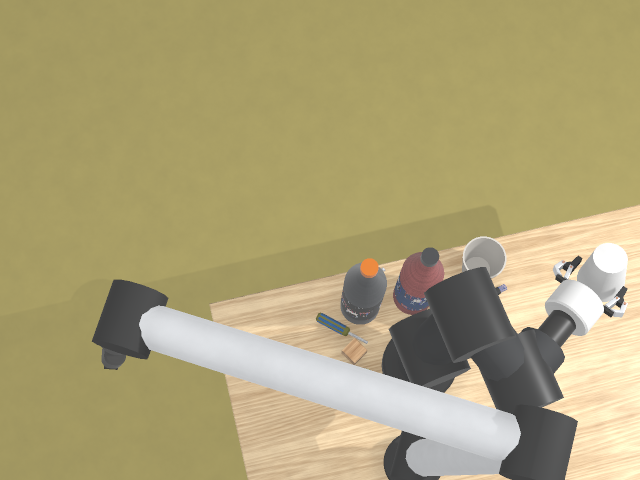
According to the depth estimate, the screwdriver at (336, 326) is 6.9 ft from the camera.
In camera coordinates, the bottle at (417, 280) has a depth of 6.3 ft.
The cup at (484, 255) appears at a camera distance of 7.0 ft.
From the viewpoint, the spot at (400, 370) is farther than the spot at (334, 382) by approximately 2.0 ft.
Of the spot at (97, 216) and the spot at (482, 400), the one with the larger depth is the spot at (97, 216).
